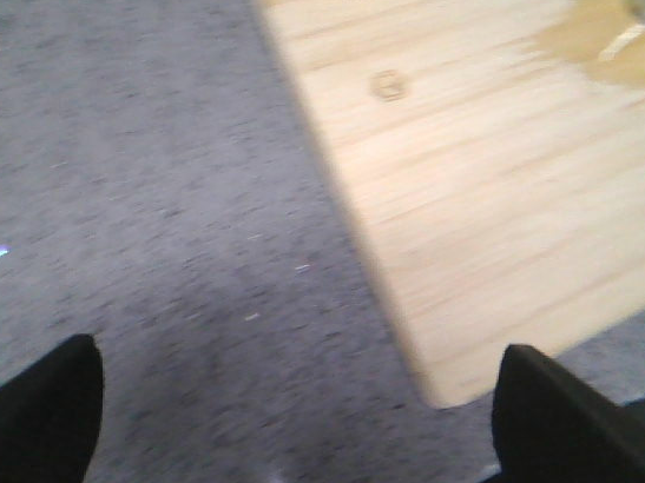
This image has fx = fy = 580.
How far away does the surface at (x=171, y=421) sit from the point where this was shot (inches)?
The surface at (x=171, y=421) sits about 8.7 inches away.

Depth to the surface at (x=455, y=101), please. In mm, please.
The surface at (x=455, y=101) sits about 273 millimeters away.

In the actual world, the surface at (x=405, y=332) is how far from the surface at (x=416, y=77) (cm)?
Straight line: 12.1 centimeters.

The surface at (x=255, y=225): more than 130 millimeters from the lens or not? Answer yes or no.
Yes

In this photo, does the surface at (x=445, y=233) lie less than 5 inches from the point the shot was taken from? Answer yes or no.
No

